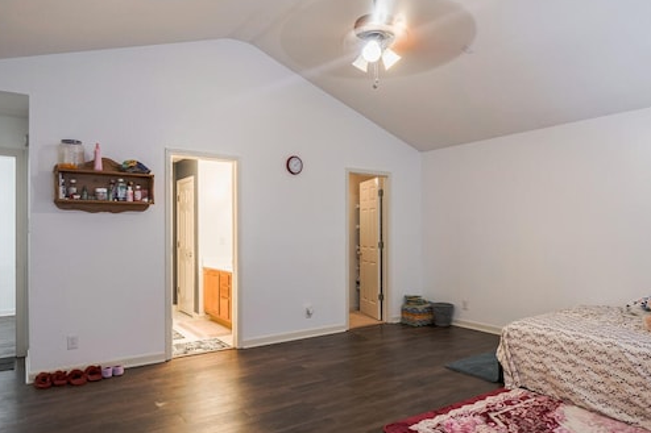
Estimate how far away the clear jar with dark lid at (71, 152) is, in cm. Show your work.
Opposite edges: (71, 139), (71, 166)
True size ≈ 24.1 cm
Apparent size = 166 − 139 = 27 px
Focal length ≈ 430 px
Distance = focal length × true size / apparent size = 430 × 24.1 / 27 = 383.8 cm
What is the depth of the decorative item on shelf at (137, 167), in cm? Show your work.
Opposite edges: (119, 168), (151, 170)
True size ≈ 29.0 cm
Apparent size = √((151 − 119)² + (170 − 168)²) = 32 px
Distance = focal length × true size / apparent size = 430 × 29.0 / 32 = 389.7 cm
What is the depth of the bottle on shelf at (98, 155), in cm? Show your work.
Opposite edges: (96, 143), (98, 171)
True size ≈ 25.0 cm
Apparent size = √((98 − 96)² + (171 − 143)²) = 28 px
Distance = focal length × true size / apparent size = 430 × 25.0 / 28 = 383.9 cm
